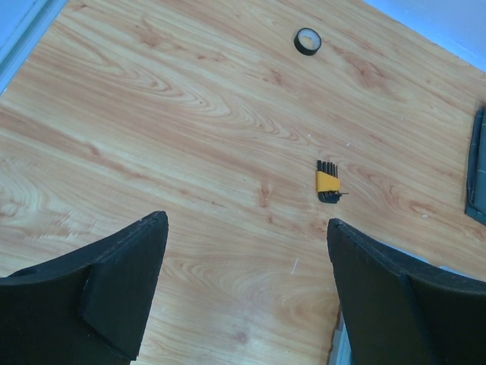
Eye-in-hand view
> Along the viewing direction, how far away is the black tape roll in inches? Leave out the unit.
18.4
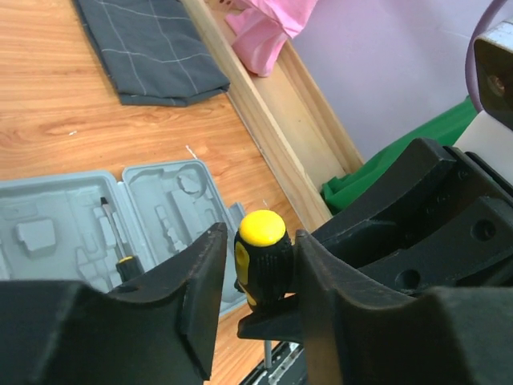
> Along the viewing direction, how far away is the tool case in inches? Leave out the unit.
12.1
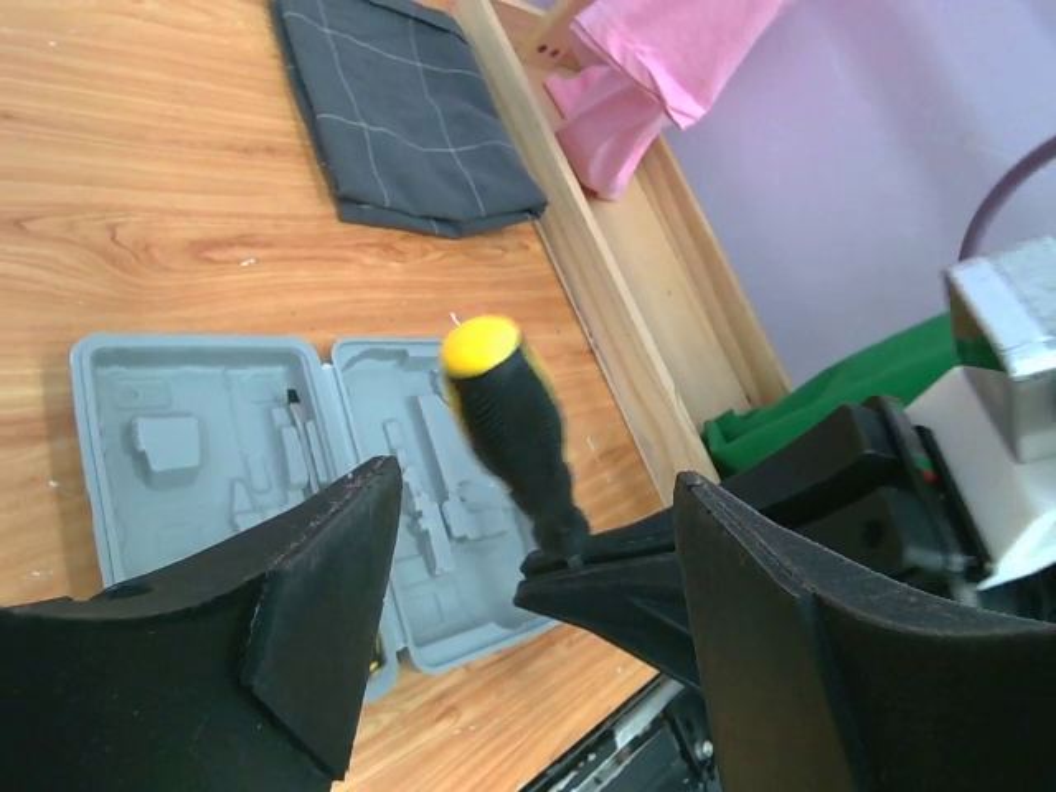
> Along the viewing direction, how far away is the tool case in inches? Leave out the unit.
13.1
